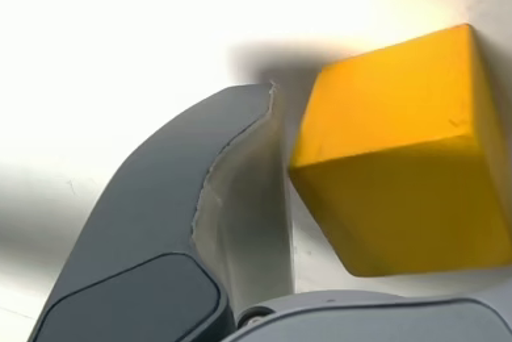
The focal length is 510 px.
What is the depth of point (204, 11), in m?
0.137
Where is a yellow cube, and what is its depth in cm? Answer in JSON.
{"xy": [412, 155], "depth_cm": 9.9}
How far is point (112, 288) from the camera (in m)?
0.072
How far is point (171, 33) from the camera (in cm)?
14.5
